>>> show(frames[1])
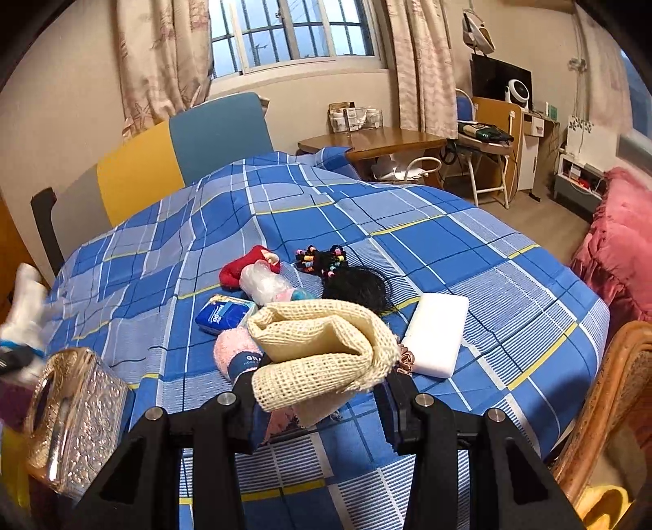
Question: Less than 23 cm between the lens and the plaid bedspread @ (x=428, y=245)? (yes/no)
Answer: No

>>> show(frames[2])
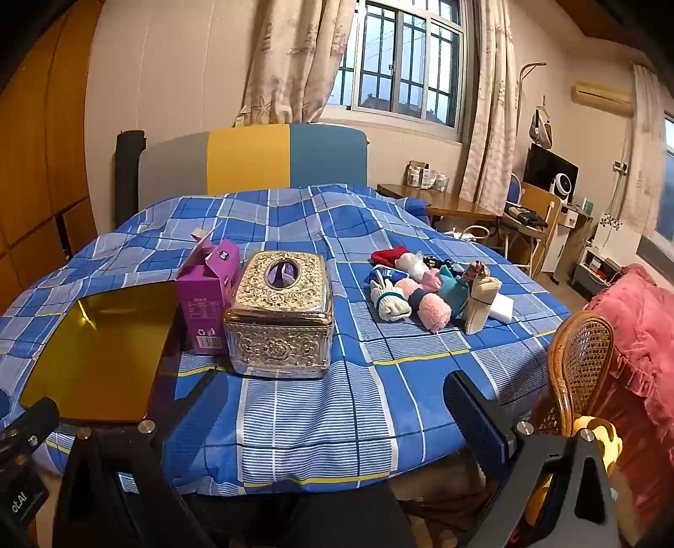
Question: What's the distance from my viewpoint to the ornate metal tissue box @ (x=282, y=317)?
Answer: 25.8 cm

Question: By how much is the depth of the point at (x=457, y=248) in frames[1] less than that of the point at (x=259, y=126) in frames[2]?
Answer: 63.4 cm

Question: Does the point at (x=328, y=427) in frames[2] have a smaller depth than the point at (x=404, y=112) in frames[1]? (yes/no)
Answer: Yes

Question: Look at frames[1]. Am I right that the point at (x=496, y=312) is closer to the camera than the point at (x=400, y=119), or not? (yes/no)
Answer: Yes

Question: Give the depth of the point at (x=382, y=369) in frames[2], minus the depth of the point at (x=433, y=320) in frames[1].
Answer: 9.8 cm

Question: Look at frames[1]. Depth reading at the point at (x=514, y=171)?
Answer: 129.0 cm

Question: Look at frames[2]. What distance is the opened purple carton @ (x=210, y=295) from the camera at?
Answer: 27.7 cm

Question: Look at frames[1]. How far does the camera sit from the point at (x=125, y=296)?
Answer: 41.0 cm

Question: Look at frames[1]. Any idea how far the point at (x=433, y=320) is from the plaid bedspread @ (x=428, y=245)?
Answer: 17.3 cm

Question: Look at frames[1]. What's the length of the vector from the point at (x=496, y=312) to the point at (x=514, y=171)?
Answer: 178.9 cm

